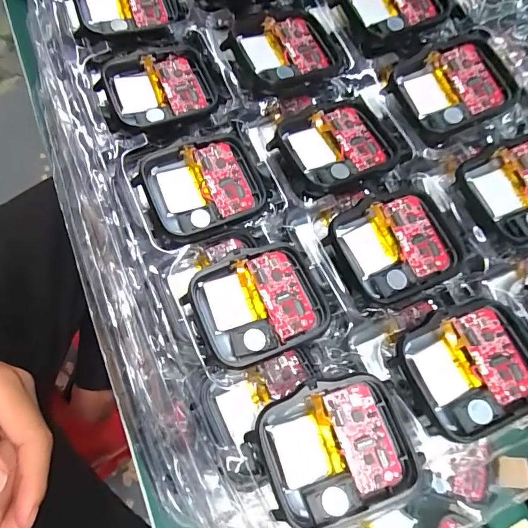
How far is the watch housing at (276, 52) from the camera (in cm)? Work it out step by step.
Edges: (222, 49), (338, 49)
Physical size ≈ 5.0 cm
Size in the image = 338 − 222 = 116 px
Focal length ≈ 390 px
Depth = focal length × physical size / size in the image = 390 × 5.0 / 116 = 16.8 cm
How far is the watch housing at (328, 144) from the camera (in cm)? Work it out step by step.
Edges: (283, 173), (380, 124)
Physical size ≈ 4.3 cm
Size in the image = √((380 − 283)² + (173 − 124)²) = 109 px
Depth = focal length × physical size / size in the image = 390 × 4.3 / 109 = 15.4 cm
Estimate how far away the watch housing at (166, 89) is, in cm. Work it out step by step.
Edges: (106, 99), (212, 79)
Physical size ≈ 4.5 cm
Size in the image = √((212 − 106)² + (99 − 79)²) = 108 px
Depth = focal length × physical size / size in the image = 390 × 4.5 / 108 = 16.2 cm
